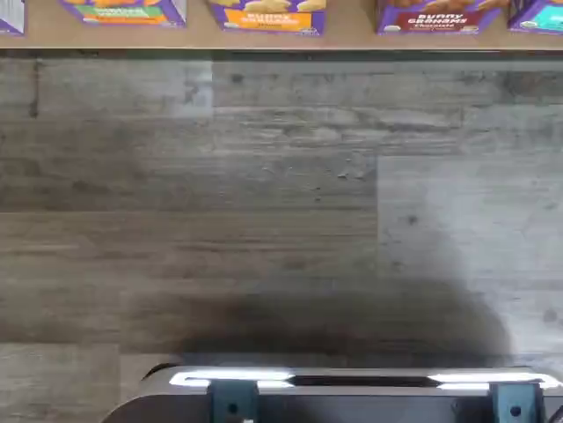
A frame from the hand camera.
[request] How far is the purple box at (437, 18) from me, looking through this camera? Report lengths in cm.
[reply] Estimated at 65 cm.
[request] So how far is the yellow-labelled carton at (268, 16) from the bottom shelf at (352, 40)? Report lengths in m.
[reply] Close to 0.13 m.
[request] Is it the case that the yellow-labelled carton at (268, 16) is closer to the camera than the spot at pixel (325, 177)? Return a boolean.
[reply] True
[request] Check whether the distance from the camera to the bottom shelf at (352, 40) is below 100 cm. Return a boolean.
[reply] True
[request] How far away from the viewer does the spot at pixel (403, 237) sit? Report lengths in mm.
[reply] Maybe 791 mm.
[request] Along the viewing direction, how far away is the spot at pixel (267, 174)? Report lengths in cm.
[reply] Somewhere near 79 cm.
